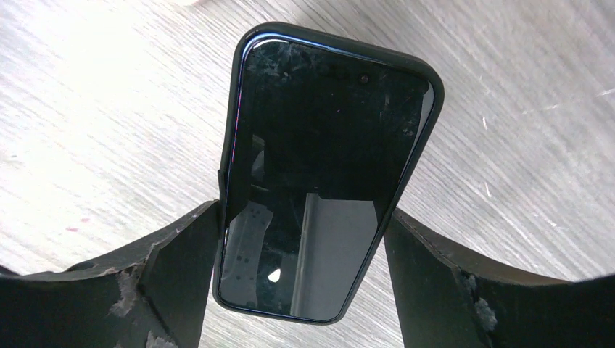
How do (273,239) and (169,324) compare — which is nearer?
(169,324)

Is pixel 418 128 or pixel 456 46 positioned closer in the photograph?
pixel 418 128

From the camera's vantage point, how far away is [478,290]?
6.3cm

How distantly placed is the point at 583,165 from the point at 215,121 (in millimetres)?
242

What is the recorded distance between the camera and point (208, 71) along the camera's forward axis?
0.606 ft

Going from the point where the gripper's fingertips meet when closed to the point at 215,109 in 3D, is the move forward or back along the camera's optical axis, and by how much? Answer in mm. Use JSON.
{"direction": "forward", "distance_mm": 44}

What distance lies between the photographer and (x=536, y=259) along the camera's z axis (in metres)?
0.237

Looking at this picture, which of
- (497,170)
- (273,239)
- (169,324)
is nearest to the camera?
(169,324)

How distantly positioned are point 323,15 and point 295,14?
0.015 metres

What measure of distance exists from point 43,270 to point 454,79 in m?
0.333

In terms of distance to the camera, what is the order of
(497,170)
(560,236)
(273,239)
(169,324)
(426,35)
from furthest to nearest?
(560,236) → (497,170) → (426,35) → (273,239) → (169,324)

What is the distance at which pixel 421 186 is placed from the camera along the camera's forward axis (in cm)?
21.3

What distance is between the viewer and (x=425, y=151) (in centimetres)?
20.3

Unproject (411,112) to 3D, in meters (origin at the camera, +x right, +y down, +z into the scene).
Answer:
(0.037, -0.022, 0.113)

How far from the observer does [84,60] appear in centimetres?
18.3

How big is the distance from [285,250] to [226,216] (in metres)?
0.032

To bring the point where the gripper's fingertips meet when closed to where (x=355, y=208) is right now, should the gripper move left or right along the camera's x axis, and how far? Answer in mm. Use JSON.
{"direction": "right", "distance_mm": 23}

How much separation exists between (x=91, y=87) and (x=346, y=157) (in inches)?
6.61

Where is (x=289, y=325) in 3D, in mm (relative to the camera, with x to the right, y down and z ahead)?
(-17, 130, 269)

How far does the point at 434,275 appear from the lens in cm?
8.5

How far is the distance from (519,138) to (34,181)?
1.075 ft

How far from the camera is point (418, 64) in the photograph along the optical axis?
0.107m

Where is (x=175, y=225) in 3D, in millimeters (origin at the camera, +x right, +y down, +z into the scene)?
(-47, 18, 111)

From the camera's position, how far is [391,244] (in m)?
0.130

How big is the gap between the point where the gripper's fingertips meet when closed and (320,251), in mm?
22

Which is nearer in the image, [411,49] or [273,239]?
[273,239]

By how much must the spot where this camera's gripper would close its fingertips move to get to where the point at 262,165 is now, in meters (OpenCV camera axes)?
(-0.016, -0.021, -0.024)
